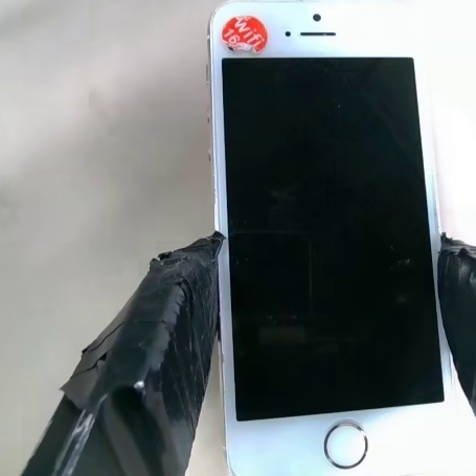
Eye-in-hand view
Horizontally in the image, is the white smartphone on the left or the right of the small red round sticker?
right
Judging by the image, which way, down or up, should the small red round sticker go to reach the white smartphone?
down
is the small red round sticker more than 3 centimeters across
no
